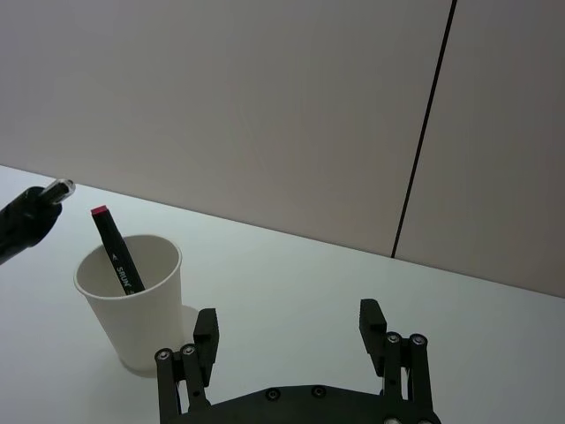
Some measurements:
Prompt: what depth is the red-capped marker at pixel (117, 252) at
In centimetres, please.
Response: 31.9

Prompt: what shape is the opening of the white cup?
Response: round

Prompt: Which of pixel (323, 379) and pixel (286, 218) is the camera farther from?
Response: pixel (286, 218)

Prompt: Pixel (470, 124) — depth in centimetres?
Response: 37.1

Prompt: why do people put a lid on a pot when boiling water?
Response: it traps the heat so the water boils faster.

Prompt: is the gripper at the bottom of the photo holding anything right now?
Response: no, its jaws are open and there's nothing between them.

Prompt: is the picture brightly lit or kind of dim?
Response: it's kind of dim, with soft, greyish light over the scene.

